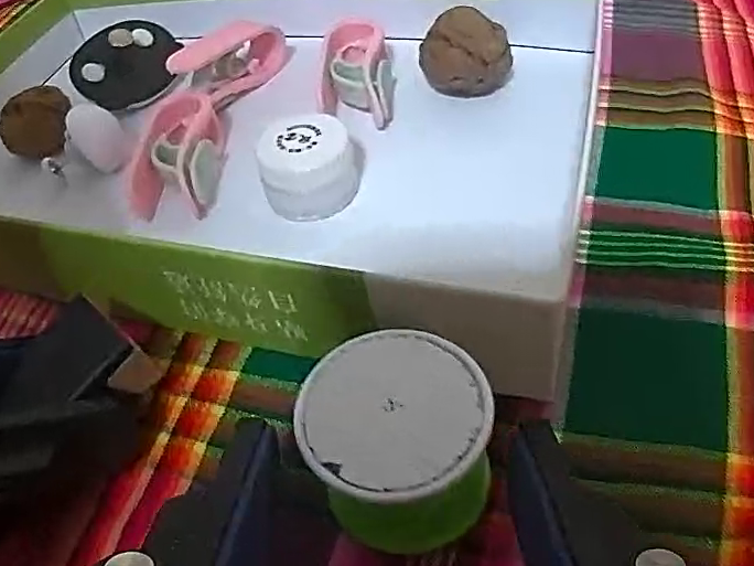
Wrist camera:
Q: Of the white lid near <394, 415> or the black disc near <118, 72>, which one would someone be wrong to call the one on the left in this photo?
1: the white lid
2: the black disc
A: 1: the white lid
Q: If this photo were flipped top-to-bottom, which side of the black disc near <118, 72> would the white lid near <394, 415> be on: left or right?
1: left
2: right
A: 2: right
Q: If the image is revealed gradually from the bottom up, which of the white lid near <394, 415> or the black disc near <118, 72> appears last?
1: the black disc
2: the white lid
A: 1: the black disc
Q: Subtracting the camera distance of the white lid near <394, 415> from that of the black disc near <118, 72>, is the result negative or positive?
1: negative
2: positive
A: 2: positive
